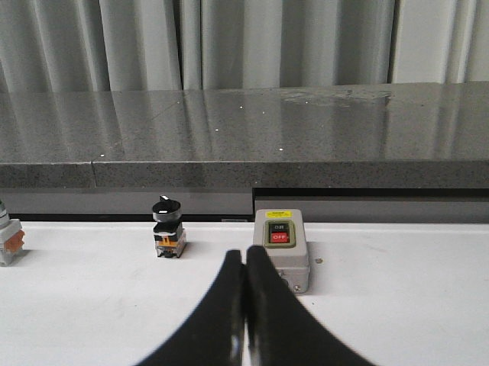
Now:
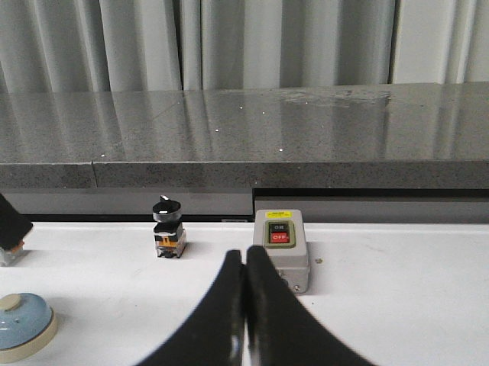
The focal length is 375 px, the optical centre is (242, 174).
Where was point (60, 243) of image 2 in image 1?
[60, 243]
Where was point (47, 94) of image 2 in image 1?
[47, 93]
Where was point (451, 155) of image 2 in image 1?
[452, 154]
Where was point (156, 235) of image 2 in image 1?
[156, 235]
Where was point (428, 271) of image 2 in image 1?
[428, 271]
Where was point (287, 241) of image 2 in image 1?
[287, 241]
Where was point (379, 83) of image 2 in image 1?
[379, 83]
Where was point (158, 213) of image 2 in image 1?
[158, 212]
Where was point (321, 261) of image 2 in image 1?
[321, 261]
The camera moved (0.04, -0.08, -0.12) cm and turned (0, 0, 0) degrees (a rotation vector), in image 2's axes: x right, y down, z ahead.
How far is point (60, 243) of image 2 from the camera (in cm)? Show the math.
In image 1: (60, 243)
Lens distortion: small
Without the rotation = (60, 243) rotated by (0, 0, 0) degrees = (60, 243)
Shift in x = 60 - 60 = 0 px, too small to triangulate
Estimated depth ≈ 51.2 cm
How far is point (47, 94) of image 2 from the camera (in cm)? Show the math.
In image 1: (47, 93)
Lens distortion: small
Without the rotation = (47, 93) rotated by (0, 0, 0) degrees = (47, 93)
Shift in y = 93 - 94 = -1 px, too small to triangulate
Estimated depth ≈ 110.8 cm
